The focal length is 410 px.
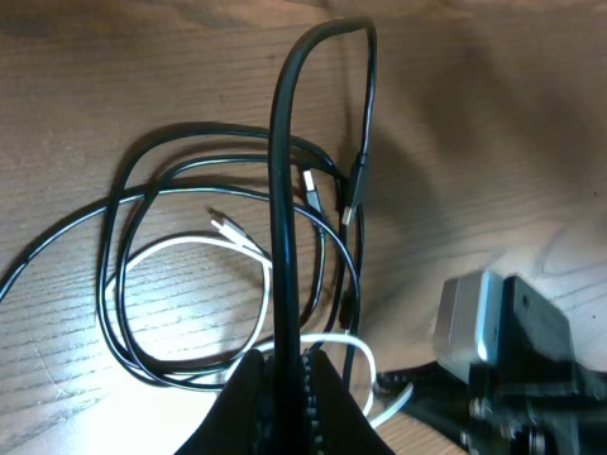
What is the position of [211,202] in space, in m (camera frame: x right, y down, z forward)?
(-0.051, -0.014, 0.229)

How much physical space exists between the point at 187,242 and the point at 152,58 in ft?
0.316

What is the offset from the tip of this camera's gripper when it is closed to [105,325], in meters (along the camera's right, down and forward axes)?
(-0.098, 0.017, 0.114)

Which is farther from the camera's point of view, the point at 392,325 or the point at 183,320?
the point at 392,325

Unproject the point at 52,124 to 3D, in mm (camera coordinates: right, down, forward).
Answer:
(-118, -48, 187)

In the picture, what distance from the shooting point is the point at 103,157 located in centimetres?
19.9

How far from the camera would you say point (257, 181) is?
24.0 cm

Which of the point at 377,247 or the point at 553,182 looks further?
the point at 553,182

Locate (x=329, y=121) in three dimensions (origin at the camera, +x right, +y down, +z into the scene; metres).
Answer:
(0.016, -0.065, 0.256)

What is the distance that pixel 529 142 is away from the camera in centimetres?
34.7

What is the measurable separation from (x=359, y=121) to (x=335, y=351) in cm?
15.6

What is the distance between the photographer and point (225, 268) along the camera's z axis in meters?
0.239

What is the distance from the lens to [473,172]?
0.322 meters

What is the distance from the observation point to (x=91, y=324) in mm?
209

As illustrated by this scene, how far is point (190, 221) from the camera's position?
22.5 centimetres

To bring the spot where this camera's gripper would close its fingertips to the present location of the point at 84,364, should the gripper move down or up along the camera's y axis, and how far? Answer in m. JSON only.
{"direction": "down", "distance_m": 0.038}

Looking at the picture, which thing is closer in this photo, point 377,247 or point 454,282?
point 454,282

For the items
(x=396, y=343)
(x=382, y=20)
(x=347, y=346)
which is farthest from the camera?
(x=396, y=343)

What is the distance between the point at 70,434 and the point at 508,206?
35.0 cm

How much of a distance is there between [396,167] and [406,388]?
14.2 cm

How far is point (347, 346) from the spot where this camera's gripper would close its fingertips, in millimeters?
204

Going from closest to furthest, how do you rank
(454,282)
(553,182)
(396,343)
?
1. (454,282)
2. (396,343)
3. (553,182)

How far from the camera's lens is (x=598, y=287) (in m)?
0.434

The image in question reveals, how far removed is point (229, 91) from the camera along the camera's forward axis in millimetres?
223

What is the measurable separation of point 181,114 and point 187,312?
11.0 centimetres

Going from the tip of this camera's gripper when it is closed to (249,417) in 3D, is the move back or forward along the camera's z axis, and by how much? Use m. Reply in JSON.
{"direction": "back", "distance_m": 0.031}

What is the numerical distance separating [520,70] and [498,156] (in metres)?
0.069
